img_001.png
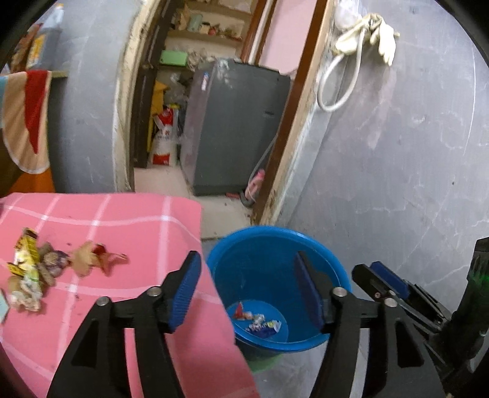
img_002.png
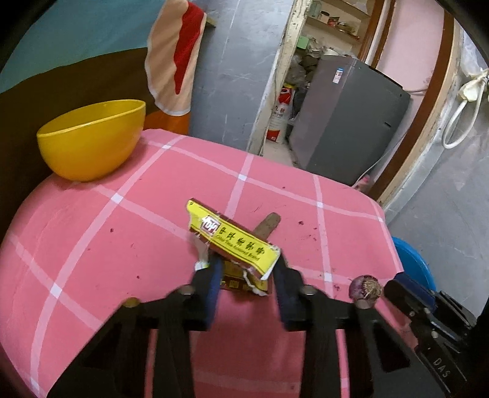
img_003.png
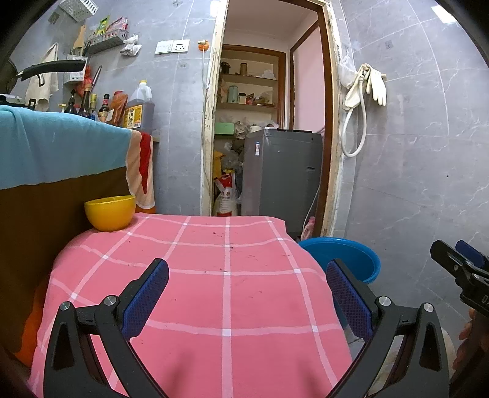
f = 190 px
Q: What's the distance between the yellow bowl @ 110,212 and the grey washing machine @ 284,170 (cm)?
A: 114.7 cm or so.
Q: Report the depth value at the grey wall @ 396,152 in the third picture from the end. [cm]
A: The camera is 45.8 cm from the grey wall @ 396,152 in the third picture from the end.
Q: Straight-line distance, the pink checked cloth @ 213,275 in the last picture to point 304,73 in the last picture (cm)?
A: It's about 200.7 cm.
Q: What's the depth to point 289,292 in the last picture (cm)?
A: It's 22.3 cm away.
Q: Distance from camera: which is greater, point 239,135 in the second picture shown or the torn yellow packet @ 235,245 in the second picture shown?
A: Point 239,135 in the second picture shown is more distant.
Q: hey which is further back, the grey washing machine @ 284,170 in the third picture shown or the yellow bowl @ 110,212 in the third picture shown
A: The grey washing machine, it's more distant.
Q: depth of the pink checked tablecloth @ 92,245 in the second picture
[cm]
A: It's 10.9 cm away.
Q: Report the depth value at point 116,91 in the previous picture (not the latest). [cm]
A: Roughly 19.8 cm.
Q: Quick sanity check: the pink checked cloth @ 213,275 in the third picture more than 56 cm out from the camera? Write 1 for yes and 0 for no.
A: 0
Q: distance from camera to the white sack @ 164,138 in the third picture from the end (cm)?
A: Estimated at 132.6 cm.
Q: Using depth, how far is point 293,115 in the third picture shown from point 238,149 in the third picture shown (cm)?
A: It's about 76.2 cm.
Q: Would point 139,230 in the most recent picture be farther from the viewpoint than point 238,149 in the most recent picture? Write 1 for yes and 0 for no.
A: 0
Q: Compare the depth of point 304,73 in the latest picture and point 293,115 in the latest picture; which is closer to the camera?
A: That's point 304,73 in the latest picture.
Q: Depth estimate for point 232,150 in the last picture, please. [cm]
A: Close to 177.9 cm.
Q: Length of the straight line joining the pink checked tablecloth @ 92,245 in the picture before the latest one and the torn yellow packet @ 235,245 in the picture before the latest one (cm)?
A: About 11.6 cm apart.
